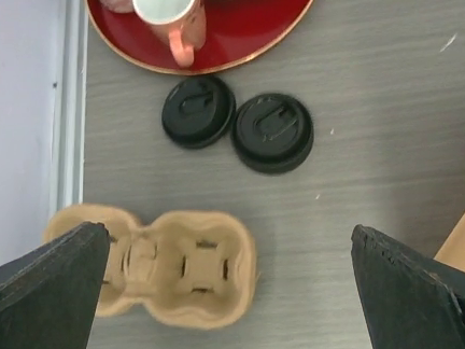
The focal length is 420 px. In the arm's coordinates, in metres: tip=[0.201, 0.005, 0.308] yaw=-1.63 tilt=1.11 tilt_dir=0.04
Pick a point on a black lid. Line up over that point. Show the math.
Black lid: at (272, 134)
Going straight down, the gripper lands at: (286, 260)
Gap right in the picture ~ -0.009 m
Gap up in the picture ~ 0.127 m
Picture right, in the arm's axes = (cos(yaw), sin(yaw)) = (cos(-1.63), sin(-1.63)) = (-0.059, -0.998)
Picture up, in the arm's axes = (-sin(yaw), cos(yaw)) = (0.998, -0.059)
Move = gap right * picture right + gap up * picture up = -0.009 * (-0.059, -0.998) + 0.127 * (0.998, -0.059) = (0.127, 0.001) m
Goal = tip + move = (0.201, 0.005) + (0.127, 0.001) = (0.328, 0.006) m
Distance to move = sqrt(0.127**2 + 0.001**2) = 0.127 m
Lined up already (within 0.02 m)? 0.127 >= 0.02, so no
